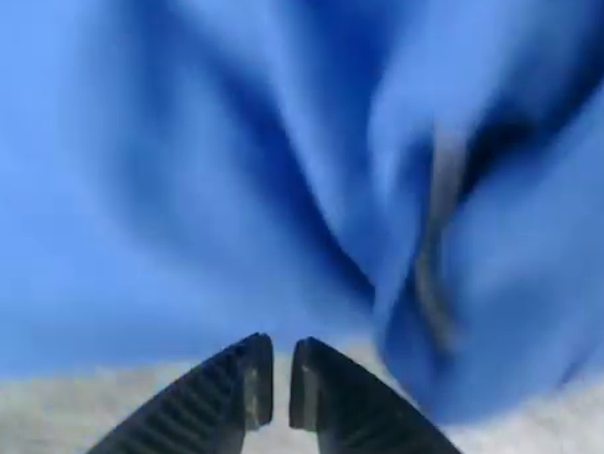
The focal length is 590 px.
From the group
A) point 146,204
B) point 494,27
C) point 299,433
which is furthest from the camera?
point 299,433

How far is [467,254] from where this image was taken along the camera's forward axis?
13.7cm

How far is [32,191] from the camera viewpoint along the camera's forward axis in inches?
6.01

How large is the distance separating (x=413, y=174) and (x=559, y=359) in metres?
0.060

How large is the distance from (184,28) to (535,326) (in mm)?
105

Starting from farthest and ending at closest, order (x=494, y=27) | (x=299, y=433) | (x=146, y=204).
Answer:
(x=299, y=433), (x=146, y=204), (x=494, y=27)

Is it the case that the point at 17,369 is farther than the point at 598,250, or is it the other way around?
the point at 17,369

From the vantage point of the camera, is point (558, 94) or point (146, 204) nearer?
point (558, 94)

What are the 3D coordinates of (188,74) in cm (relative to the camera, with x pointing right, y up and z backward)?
(-2.5, 3.3, -13.3)

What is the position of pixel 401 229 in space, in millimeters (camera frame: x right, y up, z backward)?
(23, -1, -137)

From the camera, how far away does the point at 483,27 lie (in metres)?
0.116

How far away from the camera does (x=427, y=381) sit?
15.4cm

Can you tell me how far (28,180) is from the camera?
5.96 inches

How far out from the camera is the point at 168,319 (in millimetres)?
164

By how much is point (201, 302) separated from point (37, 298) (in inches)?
1.87

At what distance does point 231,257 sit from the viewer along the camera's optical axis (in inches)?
5.95

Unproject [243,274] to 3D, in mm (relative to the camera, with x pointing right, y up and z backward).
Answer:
(-15, -12, -153)

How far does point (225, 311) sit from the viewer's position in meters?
0.159

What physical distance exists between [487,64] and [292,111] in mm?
41

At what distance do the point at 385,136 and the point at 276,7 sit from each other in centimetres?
3.4

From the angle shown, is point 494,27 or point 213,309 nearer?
point 494,27

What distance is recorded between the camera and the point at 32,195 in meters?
0.153

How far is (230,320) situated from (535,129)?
3.52 inches
